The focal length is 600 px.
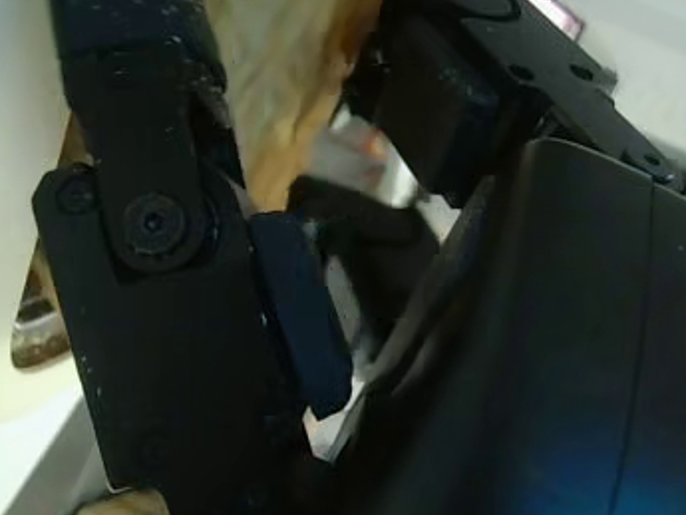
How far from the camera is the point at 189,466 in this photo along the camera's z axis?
0.07 meters

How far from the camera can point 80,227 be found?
74 mm

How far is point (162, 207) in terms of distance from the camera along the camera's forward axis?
7.3 centimetres

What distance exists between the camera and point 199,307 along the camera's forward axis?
72 millimetres

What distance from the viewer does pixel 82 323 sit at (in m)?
0.07

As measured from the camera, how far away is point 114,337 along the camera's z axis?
7.1cm

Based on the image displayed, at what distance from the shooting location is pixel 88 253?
7.3 centimetres
